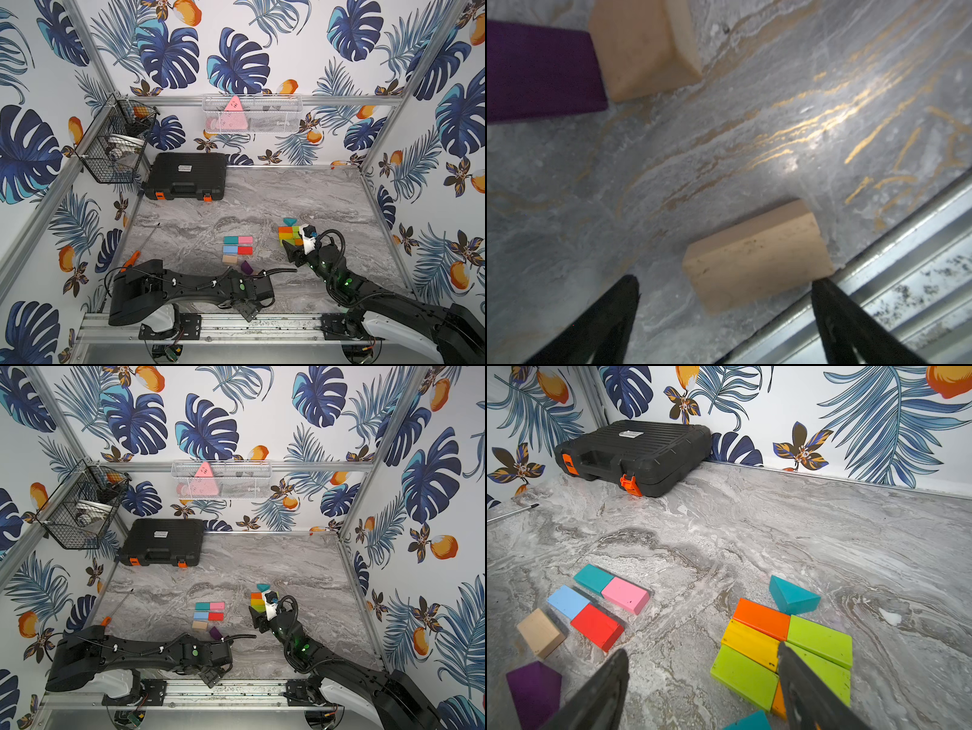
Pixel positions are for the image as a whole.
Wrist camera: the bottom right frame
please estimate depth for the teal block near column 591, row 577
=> 0.277 metres.
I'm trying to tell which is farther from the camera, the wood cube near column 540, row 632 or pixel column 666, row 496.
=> Pixel column 666, row 496.
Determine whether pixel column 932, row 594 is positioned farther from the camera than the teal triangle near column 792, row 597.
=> Yes.
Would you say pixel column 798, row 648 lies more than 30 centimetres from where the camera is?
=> No.
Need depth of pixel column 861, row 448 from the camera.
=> 0.488 metres.
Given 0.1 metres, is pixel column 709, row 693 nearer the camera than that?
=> No.
